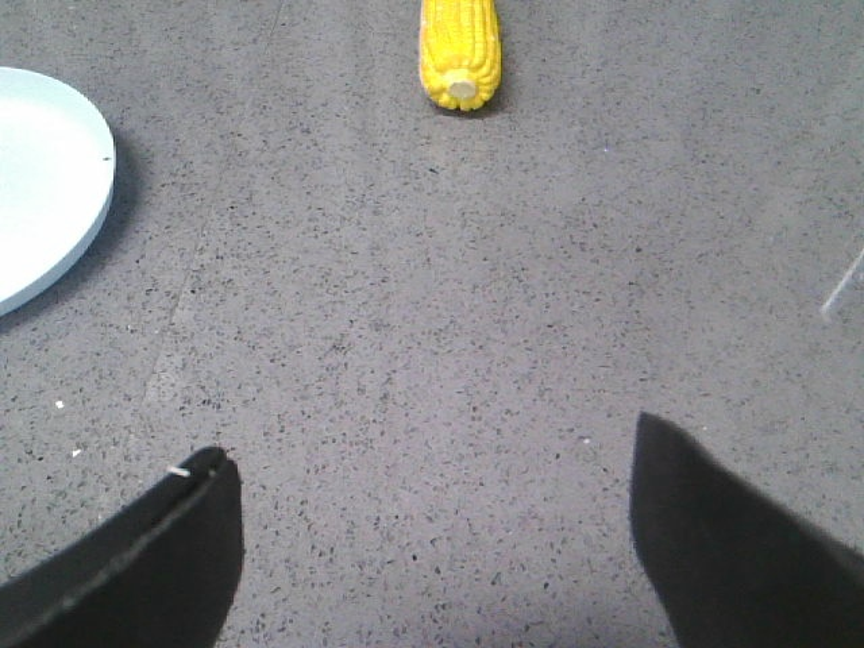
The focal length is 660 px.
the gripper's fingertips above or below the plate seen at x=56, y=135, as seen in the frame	below
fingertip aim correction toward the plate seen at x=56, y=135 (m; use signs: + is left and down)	(0.23, -0.03)
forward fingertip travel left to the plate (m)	0.32
